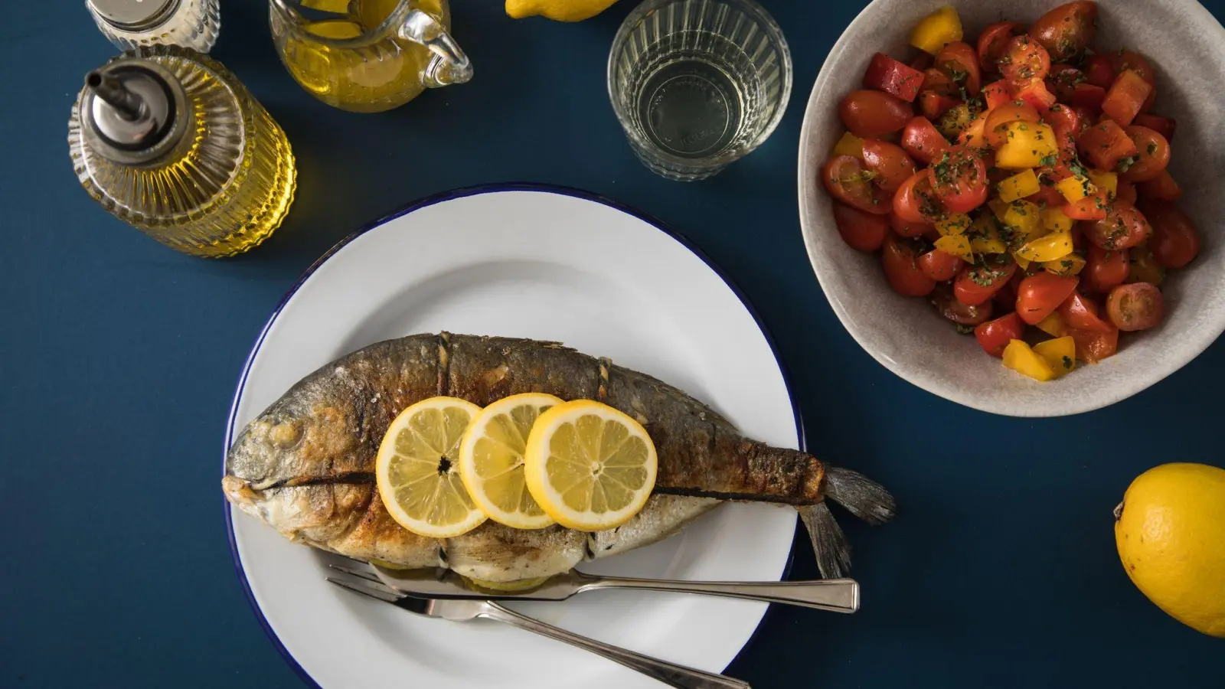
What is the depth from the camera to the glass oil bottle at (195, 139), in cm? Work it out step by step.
Edge pixels: (70, 156), (294, 156)
Actual size parallel to the image plane ~ 9.1 cm
Apparent size = 294 - 70 = 224 px
Focal length ~ 1560 px
Depth = focal length * actual size / apparent size = 1560 * 9.1 / 224 = 63.4 cm
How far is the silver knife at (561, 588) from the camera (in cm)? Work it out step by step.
Edge pixels: (348, 575), (858, 591)
Actual size parallel to the image plane ~ 21.4 cm
Apparent size = sqrt((858 - 348)**2 + (591 - 575)**2) = 510 px
Depth = focal length * actual size / apparent size = 1560 * 21.4 / 510 = 65.5 cm
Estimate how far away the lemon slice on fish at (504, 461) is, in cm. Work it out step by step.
Edge pixels: (515, 394), (516, 528)
Actual size parallel to the image plane ~ 5.2 cm
Apparent size = sqrt((516 - 515)**2 + (528 - 394)**2) = 134 px
Depth = focal length * actual size / apparent size = 1560 * 5.2 / 134 = 60.5 cm
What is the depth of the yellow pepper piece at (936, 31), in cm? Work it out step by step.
Edge pixels: (910, 44), (958, 14)
Actual size parallel to the image plane ~ 2.2 cm
Apparent size = sqrt((958 - 910)**2 + (44 - 14)**2) = 57 px
Depth = focal length * actual size / apparent size = 1560 * 2.2 / 57 = 60.2 cm
